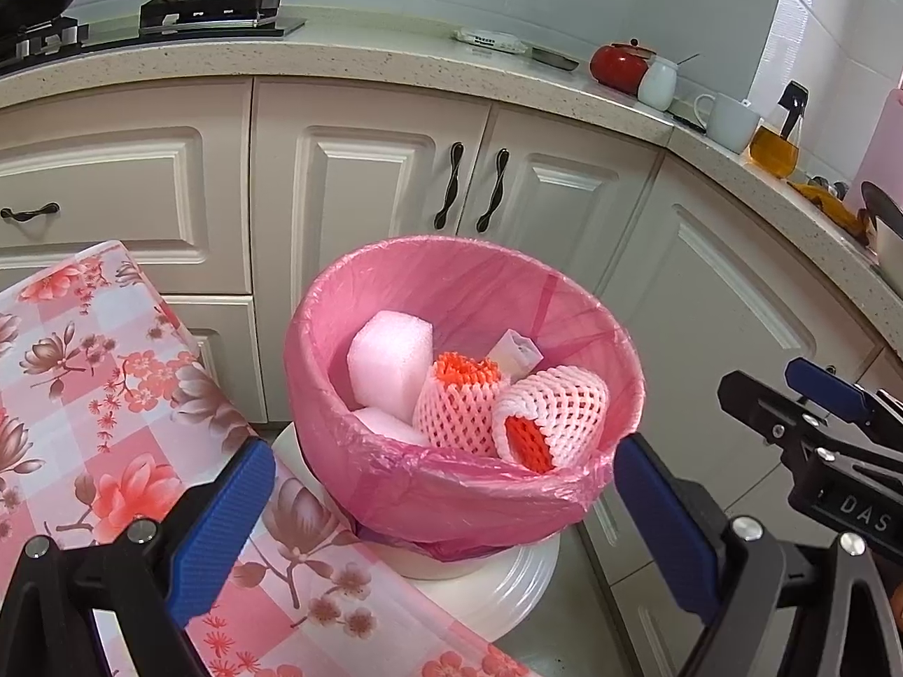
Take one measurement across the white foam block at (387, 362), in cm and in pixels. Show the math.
Real span ≈ 8.2 cm
Opposite edges: (372, 406), (405, 314)
Span in the image = sqrt((405 - 372)^2 + (406 - 314)^2) = 98 px
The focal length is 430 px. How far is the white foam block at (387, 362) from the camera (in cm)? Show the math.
Depth = focal length * real span / span in the image = 430 * 8.2 / 98 = 36.0 cm
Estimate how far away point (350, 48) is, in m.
0.39
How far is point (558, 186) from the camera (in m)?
0.60
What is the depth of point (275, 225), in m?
0.54
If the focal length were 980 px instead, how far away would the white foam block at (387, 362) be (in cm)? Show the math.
Depth = focal length * real span / span in the image = 980 * 8.2 / 98 = 82.0 cm
